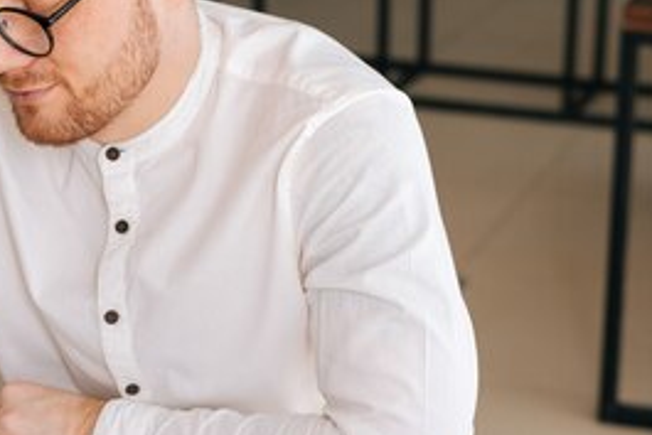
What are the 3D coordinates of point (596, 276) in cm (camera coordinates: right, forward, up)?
(60, 454, -13)

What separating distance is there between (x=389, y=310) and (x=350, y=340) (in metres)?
0.04

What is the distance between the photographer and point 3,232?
2016 millimetres

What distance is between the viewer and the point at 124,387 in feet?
6.54

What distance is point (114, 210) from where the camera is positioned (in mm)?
1958

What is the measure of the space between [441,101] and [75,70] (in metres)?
4.08

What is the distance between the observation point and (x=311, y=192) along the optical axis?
1899 millimetres

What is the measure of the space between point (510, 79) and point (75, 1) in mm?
4406

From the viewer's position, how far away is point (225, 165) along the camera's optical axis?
1941 millimetres

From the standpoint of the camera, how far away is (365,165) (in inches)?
73.6

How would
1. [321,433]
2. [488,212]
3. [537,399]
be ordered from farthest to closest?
[488,212], [537,399], [321,433]

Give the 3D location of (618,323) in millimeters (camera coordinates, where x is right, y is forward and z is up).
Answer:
(534, 3767, -193)

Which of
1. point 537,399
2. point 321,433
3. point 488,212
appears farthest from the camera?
point 488,212

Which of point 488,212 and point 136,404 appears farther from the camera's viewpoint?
point 488,212

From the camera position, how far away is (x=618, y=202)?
149 inches

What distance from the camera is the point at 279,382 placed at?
198 cm

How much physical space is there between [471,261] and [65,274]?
2686 millimetres

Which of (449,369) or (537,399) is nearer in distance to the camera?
(449,369)

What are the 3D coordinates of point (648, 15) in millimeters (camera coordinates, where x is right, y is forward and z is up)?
(553, 3542, 346)

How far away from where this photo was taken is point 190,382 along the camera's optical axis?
1.97 meters

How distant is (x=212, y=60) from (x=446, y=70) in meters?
4.21

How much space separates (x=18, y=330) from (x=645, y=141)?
12.1 feet

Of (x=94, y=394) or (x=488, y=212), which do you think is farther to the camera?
(x=488, y=212)
